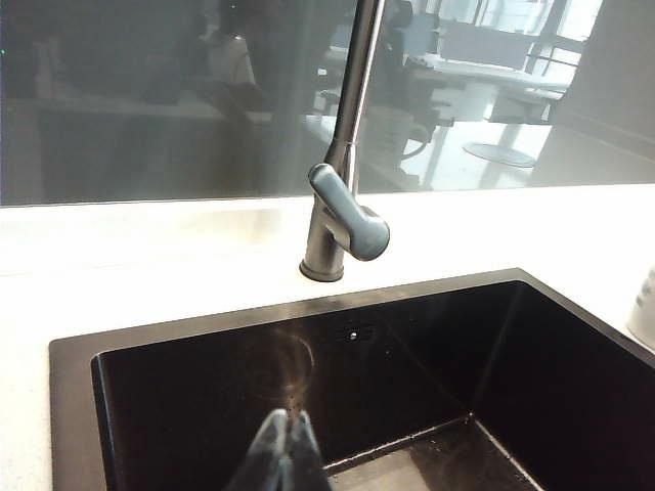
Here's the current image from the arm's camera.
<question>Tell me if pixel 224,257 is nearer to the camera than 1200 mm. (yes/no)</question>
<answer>yes</answer>
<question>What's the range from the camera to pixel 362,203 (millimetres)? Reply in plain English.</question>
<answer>I'd say 561 mm.</answer>
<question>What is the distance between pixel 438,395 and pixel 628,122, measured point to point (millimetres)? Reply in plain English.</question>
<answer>I get 553 mm.</answer>
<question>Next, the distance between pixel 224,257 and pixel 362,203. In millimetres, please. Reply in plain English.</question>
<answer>The distance is about 181 mm.</answer>
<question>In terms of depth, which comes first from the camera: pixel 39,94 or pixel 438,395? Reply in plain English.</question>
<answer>Pixel 39,94 is closer to the camera.</answer>
